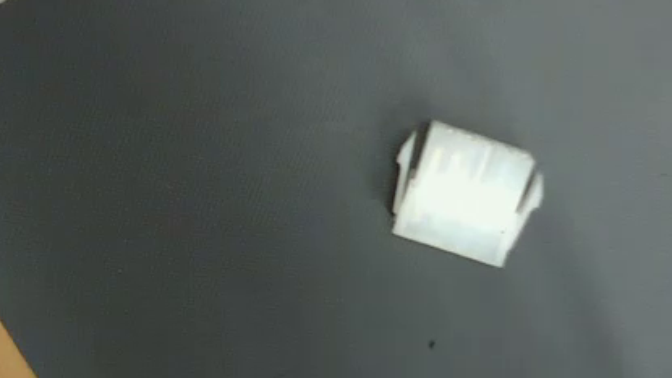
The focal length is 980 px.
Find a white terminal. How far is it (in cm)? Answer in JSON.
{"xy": [463, 193], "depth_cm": 20.3}
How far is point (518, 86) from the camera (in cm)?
21.0
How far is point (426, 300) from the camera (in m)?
0.219
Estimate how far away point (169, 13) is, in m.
0.205
